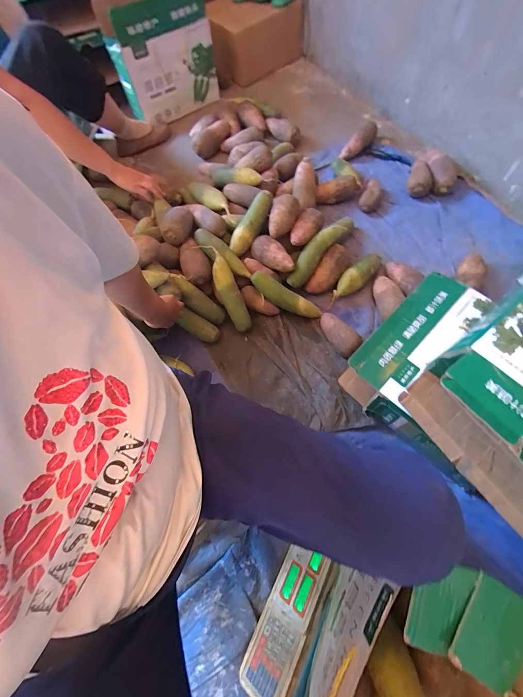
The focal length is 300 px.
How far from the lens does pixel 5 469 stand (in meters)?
0.175

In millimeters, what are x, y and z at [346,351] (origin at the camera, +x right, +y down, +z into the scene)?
(214, 8, 752)

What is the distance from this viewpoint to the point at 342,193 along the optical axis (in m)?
0.957

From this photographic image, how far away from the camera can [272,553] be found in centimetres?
62.9

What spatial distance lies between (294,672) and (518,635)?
39.8 centimetres

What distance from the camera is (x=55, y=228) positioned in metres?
0.204

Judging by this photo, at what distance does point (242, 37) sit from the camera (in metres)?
1.106

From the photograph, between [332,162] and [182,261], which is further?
[332,162]

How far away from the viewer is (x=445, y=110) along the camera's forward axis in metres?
0.915

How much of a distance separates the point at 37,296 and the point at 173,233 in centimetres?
67.6

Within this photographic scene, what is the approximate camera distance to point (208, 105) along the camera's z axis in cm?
110.3

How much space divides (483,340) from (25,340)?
577 mm

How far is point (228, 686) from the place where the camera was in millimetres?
560

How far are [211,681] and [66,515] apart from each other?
2.050 ft

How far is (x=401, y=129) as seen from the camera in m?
1.077

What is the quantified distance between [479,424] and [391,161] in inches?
36.44

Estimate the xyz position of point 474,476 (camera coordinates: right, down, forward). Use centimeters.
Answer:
(38.6, 23.1, 54.5)

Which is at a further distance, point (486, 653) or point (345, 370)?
point (345, 370)

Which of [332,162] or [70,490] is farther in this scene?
[332,162]

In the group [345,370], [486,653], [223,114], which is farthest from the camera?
[223,114]

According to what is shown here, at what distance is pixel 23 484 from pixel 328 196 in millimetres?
1039

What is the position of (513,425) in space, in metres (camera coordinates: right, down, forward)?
(0.353, 0.107, 0.420)

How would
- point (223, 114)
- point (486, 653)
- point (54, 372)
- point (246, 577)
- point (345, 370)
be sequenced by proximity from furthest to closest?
point (223, 114), point (345, 370), point (246, 577), point (486, 653), point (54, 372)
